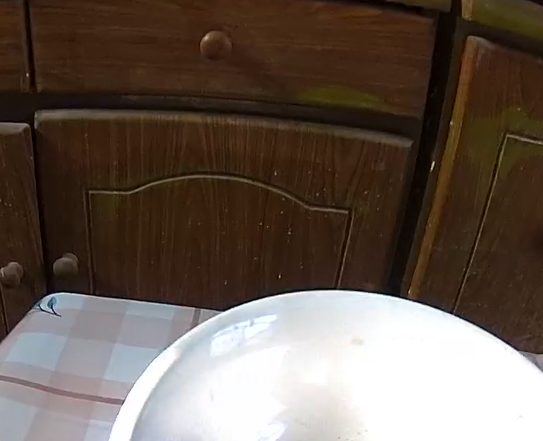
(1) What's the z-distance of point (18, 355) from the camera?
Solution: 0.339 meters
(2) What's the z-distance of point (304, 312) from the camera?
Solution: 0.188 meters
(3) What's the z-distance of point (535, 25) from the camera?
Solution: 0.464 meters
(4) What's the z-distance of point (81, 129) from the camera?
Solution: 0.529 meters
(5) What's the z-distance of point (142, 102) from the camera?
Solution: 0.527 meters
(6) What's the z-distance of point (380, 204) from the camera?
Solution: 0.571 meters
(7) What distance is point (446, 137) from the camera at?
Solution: 0.537 meters
